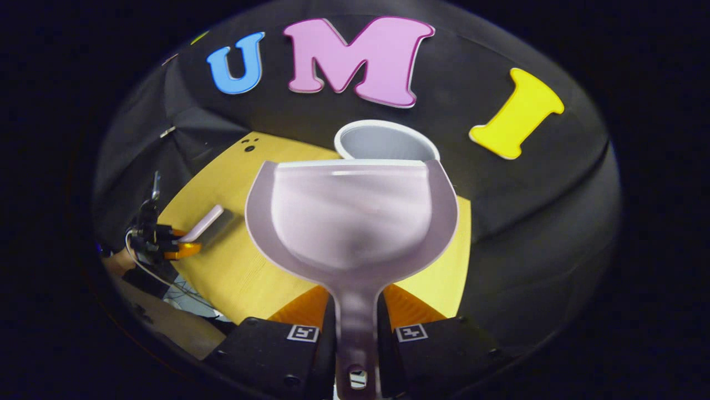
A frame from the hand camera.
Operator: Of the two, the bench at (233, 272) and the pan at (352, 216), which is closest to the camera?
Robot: The pan is closest.
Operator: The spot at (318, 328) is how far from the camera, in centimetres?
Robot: 6.8 centimetres, roughly.
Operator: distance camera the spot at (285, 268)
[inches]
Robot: I'd estimate 4.7 inches.
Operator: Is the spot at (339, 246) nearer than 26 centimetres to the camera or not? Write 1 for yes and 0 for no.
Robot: 1
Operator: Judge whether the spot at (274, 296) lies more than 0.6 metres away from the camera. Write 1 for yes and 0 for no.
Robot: 0
